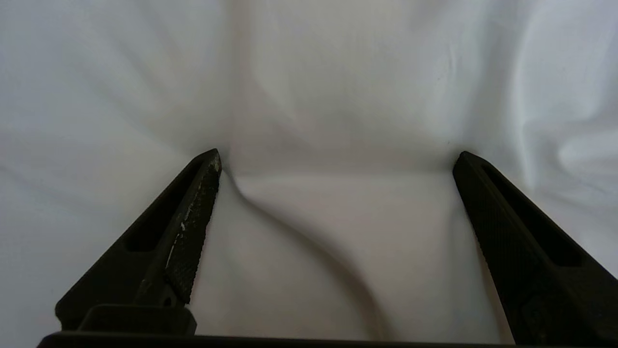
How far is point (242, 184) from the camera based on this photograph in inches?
5.52
